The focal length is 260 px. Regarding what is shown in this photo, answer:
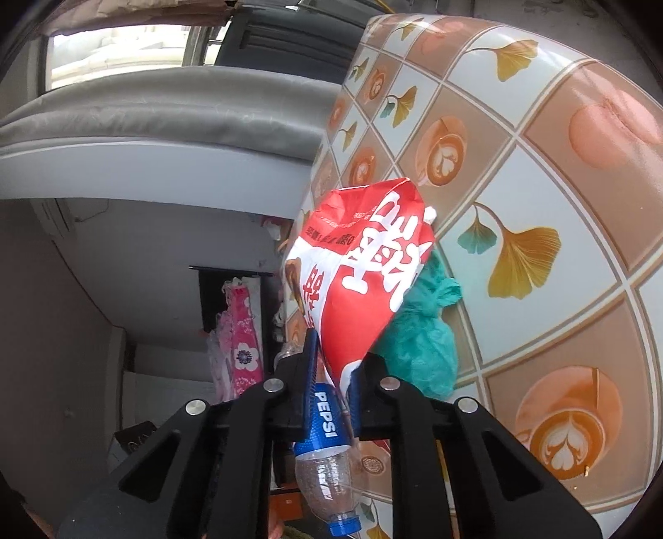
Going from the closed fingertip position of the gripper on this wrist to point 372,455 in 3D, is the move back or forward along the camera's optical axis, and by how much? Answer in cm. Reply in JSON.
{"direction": "forward", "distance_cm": 7.4}

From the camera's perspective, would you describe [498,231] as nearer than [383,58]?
Yes

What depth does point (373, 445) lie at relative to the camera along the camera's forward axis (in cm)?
20.6

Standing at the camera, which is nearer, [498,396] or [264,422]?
[264,422]

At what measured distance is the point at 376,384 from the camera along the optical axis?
78mm

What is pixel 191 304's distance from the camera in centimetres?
278.0

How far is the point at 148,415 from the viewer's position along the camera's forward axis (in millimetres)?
2836

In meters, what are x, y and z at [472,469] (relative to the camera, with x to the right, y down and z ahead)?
(0.036, 0.049, 0.042)

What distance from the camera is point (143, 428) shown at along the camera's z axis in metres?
0.17

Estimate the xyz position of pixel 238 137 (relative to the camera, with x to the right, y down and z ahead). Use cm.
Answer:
(-29.8, -45.4, 71.6)

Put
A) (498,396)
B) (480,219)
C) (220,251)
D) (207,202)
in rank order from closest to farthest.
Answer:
(498,396)
(480,219)
(207,202)
(220,251)

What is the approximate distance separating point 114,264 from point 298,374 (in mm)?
2875

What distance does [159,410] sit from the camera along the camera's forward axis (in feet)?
9.72

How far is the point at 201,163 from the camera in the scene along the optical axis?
0.80 meters

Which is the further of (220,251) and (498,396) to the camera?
(220,251)

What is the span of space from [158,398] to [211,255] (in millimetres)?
2885

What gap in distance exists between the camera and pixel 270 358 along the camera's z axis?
2.18 meters

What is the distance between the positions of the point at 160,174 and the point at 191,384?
12.307 feet

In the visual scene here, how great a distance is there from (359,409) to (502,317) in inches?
3.94

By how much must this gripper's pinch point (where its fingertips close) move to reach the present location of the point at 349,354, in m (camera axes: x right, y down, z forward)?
(0.007, -0.006, -0.035)

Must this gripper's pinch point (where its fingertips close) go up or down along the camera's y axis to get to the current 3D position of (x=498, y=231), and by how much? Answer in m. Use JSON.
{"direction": "up", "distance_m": 0.062}

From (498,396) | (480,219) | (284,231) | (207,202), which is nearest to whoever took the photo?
(498,396)

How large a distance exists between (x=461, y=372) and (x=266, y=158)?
909mm

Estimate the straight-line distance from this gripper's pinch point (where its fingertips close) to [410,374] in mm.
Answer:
55

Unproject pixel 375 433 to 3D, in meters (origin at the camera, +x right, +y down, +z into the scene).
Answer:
(0.014, 0.048, 0.066)

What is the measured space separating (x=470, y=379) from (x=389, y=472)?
12.7 centimetres

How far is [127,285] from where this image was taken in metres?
2.24
